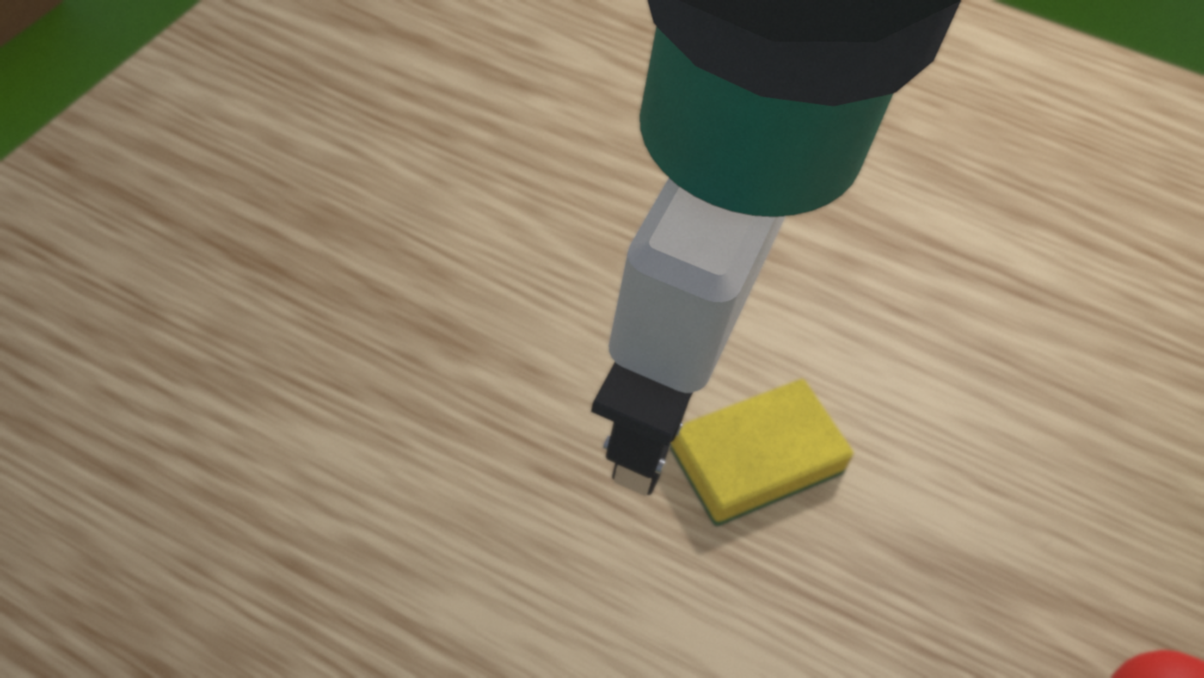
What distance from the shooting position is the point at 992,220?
0.81m

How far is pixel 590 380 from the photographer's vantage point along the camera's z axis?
0.71 metres

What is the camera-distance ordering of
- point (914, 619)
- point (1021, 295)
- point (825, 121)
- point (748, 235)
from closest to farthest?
point (825, 121) → point (748, 235) → point (914, 619) → point (1021, 295)

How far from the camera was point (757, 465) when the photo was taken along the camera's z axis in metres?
0.65

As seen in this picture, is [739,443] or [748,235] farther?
[739,443]

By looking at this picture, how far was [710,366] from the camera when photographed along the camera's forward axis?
0.29 metres

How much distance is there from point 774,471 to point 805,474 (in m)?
0.02

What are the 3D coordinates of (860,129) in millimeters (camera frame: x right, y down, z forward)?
(59, -48, 255)

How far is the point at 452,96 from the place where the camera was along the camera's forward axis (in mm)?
853

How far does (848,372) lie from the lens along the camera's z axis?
72.3cm

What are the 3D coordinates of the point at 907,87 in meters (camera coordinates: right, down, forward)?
(0.243, -0.200, 0.890)

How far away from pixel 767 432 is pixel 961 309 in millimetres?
191

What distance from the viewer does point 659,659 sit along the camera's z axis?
1.982ft

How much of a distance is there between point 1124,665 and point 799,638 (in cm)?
16.6

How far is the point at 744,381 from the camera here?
0.71 meters

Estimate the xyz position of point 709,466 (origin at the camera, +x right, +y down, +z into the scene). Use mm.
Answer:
(62, 74, 646)

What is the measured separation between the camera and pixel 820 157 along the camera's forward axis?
25.6 cm

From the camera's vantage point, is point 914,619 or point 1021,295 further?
point 1021,295

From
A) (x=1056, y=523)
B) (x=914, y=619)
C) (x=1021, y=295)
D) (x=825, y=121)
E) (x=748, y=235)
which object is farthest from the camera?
(x=1021, y=295)

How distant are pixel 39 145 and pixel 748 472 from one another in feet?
1.81

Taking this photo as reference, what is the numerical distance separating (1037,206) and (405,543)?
515 mm

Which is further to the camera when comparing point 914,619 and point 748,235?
point 914,619

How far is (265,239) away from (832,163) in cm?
57.4
